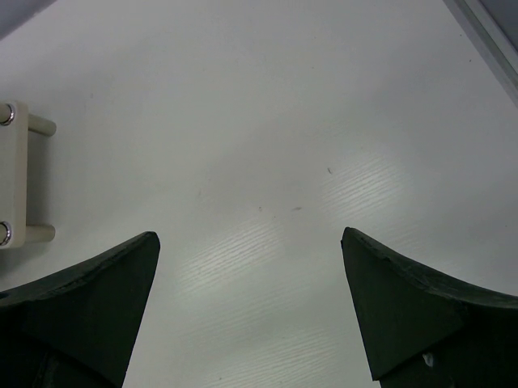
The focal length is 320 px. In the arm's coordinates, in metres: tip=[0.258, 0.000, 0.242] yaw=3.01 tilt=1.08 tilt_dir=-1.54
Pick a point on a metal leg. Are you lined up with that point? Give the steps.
Metal leg: pixel (36, 234)
Going straight down, the gripper lands at: (313, 248)
Gap right in the picture ≈ -0.369 m
Gap up in the picture ≈ 0.023 m
Picture right, in the arm's axes = (cos(yaw), sin(yaw)) = (cos(3.01), sin(3.01)) = (-0.991, 0.131)
Picture up, in the arm's axes = (-sin(yaw), cos(yaw)) = (-0.131, -0.991)
Move = gap right × picture right + gap up × picture up = -0.369 × (-0.991, 0.131) + 0.023 × (-0.131, -0.991) = (0.363, -0.071) m
Goal = tip + move = (0.258, 0.000) + (0.363, -0.071) = (0.621, -0.071) m
Distance to move = √(0.363² + (-0.071)²) = 0.370 m
Lined up (within 0.02 m)? 0.370 ≥ 0.02, so no
